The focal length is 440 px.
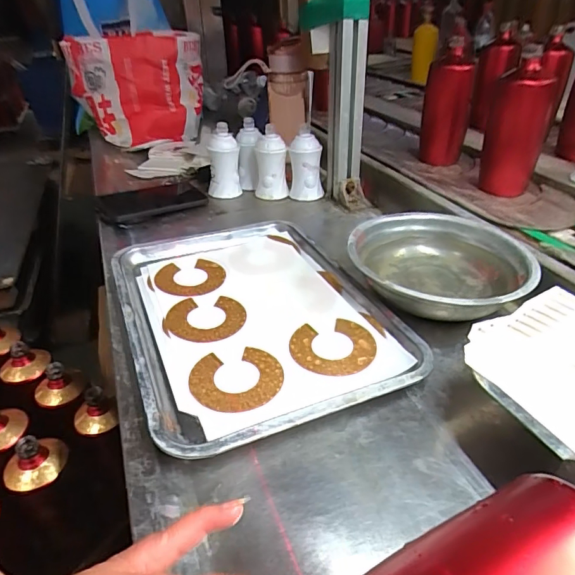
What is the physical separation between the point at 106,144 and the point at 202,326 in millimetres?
790

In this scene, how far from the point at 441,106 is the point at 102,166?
789mm

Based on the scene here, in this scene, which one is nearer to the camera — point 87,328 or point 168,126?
point 168,126

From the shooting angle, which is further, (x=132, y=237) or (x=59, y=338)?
(x=59, y=338)

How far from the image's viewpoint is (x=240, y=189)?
31.38 inches

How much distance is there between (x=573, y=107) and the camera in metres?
0.843

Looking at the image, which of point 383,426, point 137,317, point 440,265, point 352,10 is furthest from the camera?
point 352,10

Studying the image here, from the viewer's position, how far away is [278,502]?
30.7 centimetres

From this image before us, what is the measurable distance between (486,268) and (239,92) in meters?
0.949

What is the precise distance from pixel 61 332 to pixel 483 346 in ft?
4.627

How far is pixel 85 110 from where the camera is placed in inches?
47.81

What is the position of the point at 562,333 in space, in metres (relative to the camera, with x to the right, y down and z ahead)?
(0.234, 0.039, 0.378)

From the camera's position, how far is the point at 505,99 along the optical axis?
0.659 m

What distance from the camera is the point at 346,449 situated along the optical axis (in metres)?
0.347

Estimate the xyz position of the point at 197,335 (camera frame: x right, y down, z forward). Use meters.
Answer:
(-0.093, 0.050, 0.457)

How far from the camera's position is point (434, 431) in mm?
361

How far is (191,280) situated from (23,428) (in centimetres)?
33.2

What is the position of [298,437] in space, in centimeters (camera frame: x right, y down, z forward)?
(0.9, 12.1, 35.6)

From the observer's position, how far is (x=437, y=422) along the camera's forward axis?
37.1cm

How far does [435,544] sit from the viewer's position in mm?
178

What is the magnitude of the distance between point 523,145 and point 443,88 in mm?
195

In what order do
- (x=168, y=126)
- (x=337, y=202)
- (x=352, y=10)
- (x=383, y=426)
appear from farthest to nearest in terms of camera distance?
(x=168, y=126) > (x=337, y=202) > (x=352, y=10) > (x=383, y=426)
